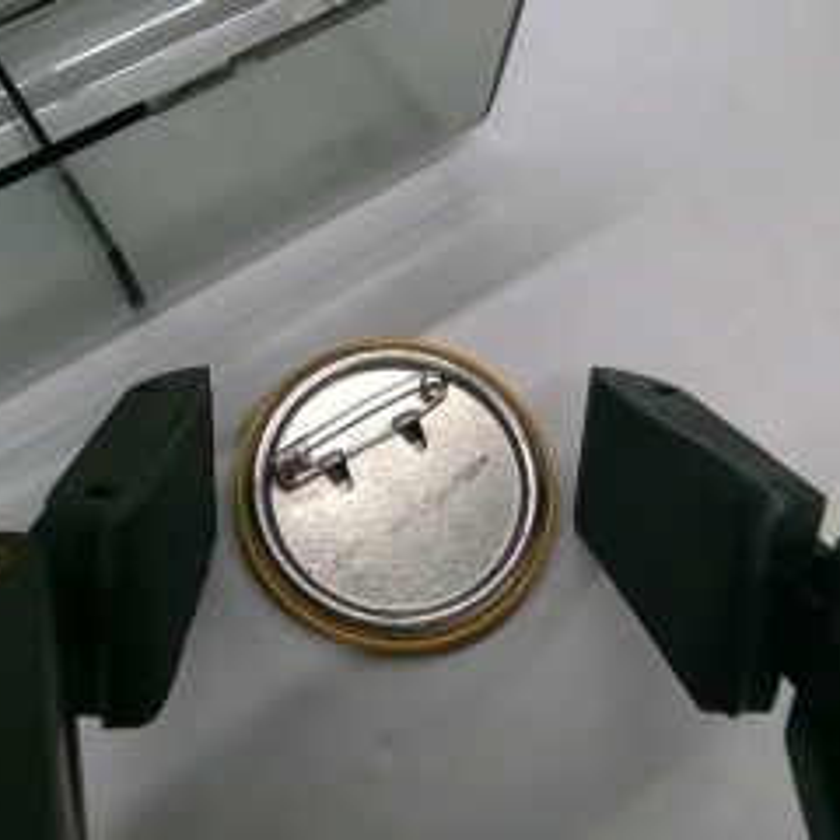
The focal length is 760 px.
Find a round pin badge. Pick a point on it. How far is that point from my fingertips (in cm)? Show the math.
Where the fingertips would meet: at (419, 463), depth ~ 11.2 cm
Round pin badge: at (393, 481), depth ~ 10.6 cm
Forward = object depth - fingertip depth = 10.6 - 11.2 = -0.6 cm
Right of the fingertips ~ -0.4 cm
Down from the fingertips ~ 0.2 cm
Total distance = sqrt(forward**2 + right**2 + down**2) = sqrt((-0.6)**2 + (-0.4)**2 + 0.2**2) = 0.7 cm
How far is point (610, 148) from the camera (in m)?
0.128
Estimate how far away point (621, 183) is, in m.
0.126
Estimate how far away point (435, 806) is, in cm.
9.3
